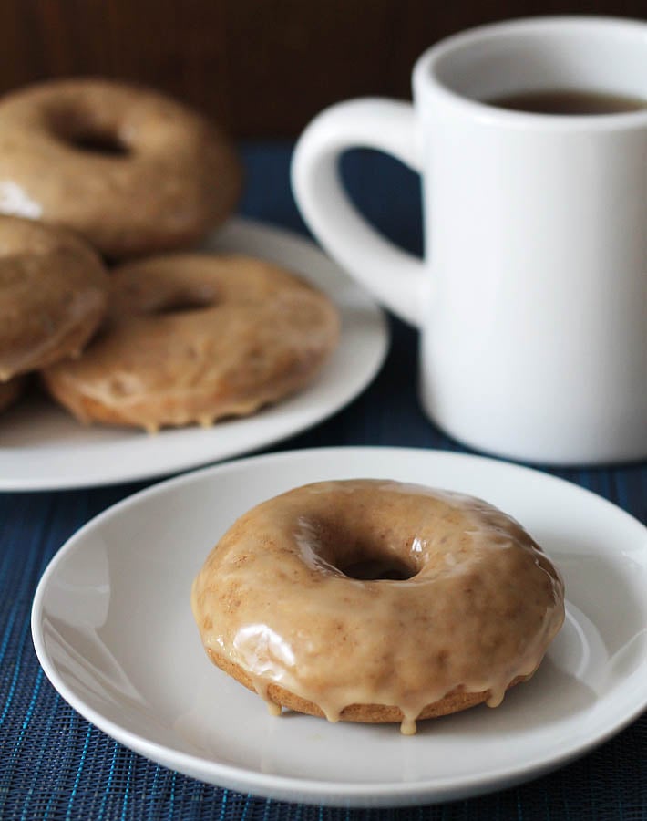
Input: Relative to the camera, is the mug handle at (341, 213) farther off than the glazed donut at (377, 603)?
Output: yes
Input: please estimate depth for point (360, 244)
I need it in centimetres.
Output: 54.7 centimetres
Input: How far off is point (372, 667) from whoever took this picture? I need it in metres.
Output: 0.370 metres
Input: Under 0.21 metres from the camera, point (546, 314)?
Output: no
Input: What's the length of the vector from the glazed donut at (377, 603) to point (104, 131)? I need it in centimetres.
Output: 30.5 centimetres
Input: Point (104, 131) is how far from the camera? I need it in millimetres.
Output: 630 millimetres
